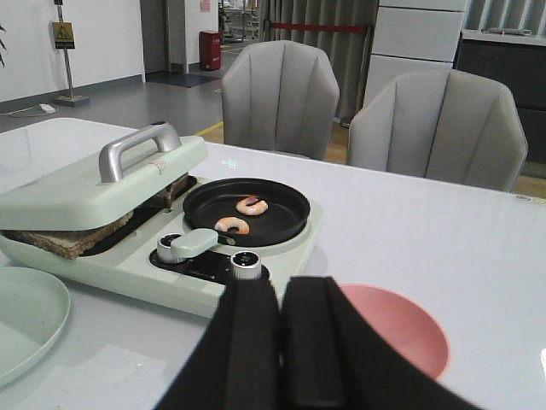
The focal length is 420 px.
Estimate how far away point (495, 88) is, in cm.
120.6
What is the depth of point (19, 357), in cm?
38.7
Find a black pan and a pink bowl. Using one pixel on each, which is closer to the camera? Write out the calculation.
Black pan: at (277, 216), depth ≈ 56.5 cm
Pink bowl: at (401, 334), depth ≈ 41.9 cm
Compare the depths: 41.9 < 56.5
Answer: pink bowl
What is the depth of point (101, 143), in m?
0.96
